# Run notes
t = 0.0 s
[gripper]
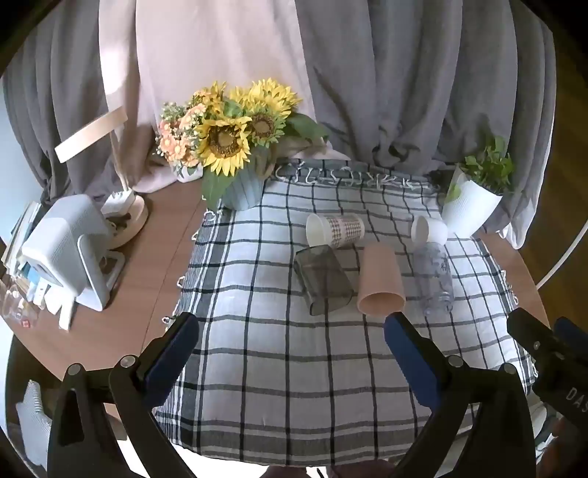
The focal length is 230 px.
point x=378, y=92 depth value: 380 mm
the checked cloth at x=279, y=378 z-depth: 270 mm
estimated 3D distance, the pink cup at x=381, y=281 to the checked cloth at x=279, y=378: 194 mm
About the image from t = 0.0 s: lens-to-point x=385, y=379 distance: 264 mm
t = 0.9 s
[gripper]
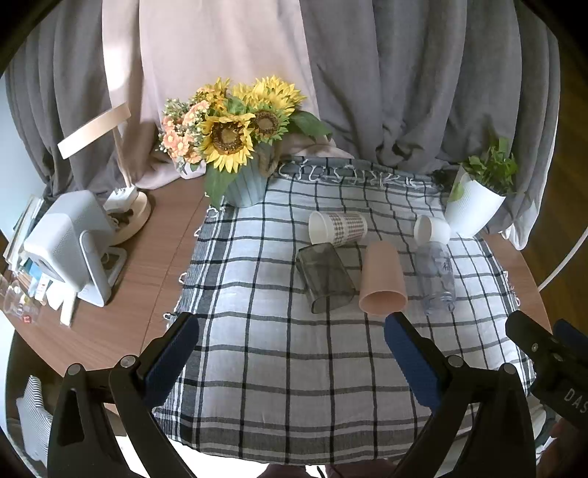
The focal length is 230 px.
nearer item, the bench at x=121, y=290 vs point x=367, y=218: the bench at x=121, y=290
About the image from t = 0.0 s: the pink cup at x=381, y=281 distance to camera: 301 mm
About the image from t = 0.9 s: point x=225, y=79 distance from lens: 378 mm
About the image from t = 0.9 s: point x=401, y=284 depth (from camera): 294 mm
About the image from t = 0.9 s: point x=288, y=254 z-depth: 406 mm
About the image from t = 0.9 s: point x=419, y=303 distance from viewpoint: 340 mm
